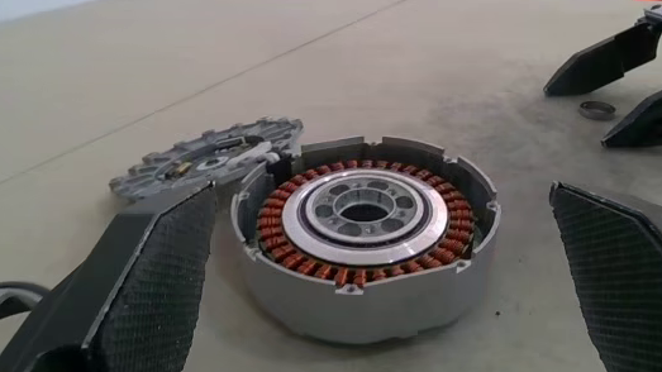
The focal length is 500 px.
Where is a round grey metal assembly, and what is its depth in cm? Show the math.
Location: (189, 156)
Endpoints: (110, 183), (297, 138)
Span in the image = √((297 − 110)² + (183 − 138)²) = 192 px
Actual span ≈ 8.8 cm
Depth = focal length × actual span ÷ span in the image = 500 × 8.8 ÷ 192 = 22.9 cm
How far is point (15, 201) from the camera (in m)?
0.230
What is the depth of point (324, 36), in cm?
45.4
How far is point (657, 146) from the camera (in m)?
0.247
